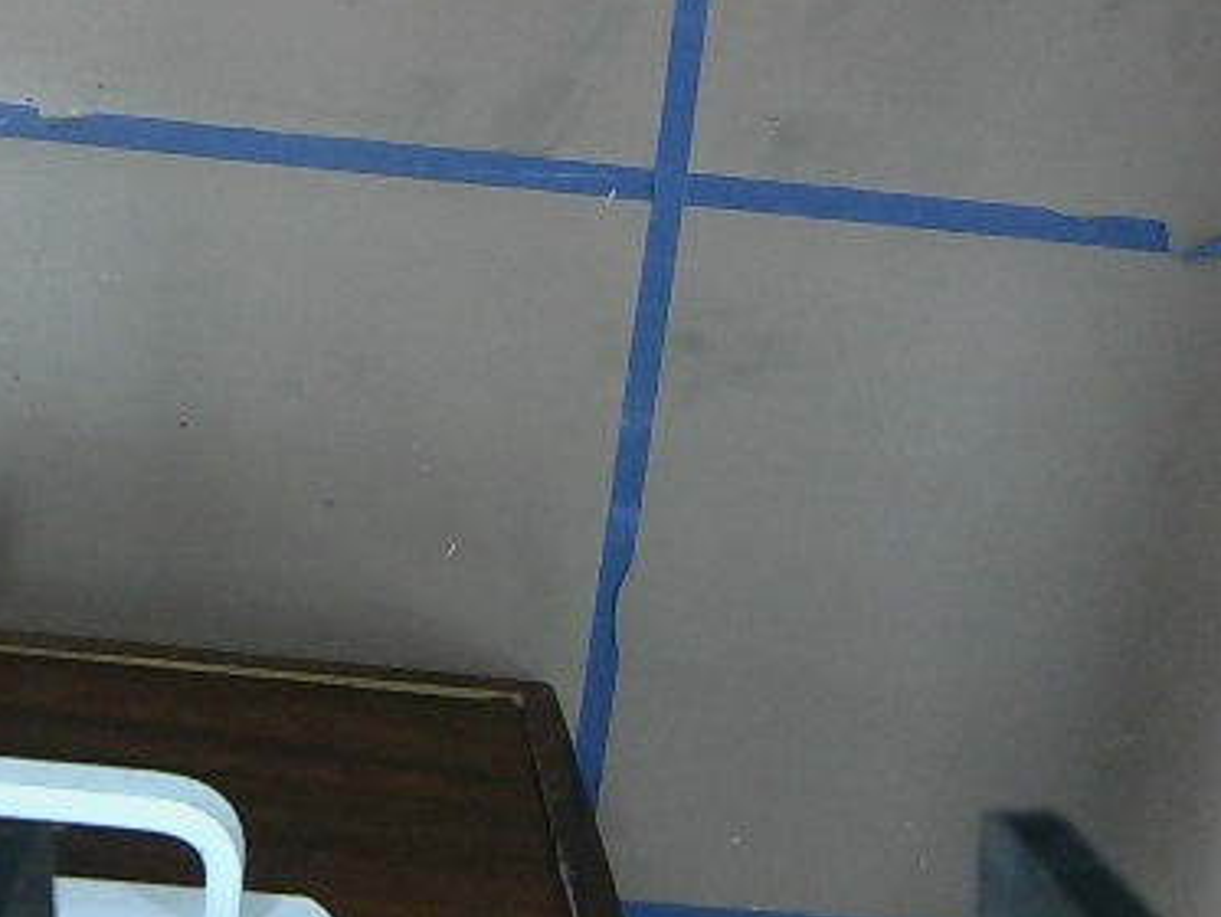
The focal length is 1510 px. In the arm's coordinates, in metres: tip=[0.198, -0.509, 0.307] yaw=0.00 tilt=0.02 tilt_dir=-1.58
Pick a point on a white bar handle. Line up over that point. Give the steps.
White bar handle: at (178, 807)
Spot straight below the gripper: (435, 373)
Gap right in the picture ~ -0.059 m
Gap up in the picture ~ -0.065 m
Picture right, in the arm's axes = (cos(yaw), sin(yaw)) = (cos(0.00), sin(0.00)) = (1.000, 0.000)
Picture up, in the arm's axes = (-sin(yaw), cos(yaw)) = (0.000, 1.000)
Move = gap right * picture right + gap up * picture up = -0.059 * (1.000, 0.000) + (-0.065) * (0.000, 1.000) = (-0.059, -0.065) m
Goal = tip + move = (0.198, -0.509) + (-0.059, -0.065) = (0.139, -0.574) m
Distance to move = sqrt((-0.059)**2 + (-0.065)**2) = 0.088 m
Already lined up (within 0.02 m)? 0.088 >= 0.02, so no
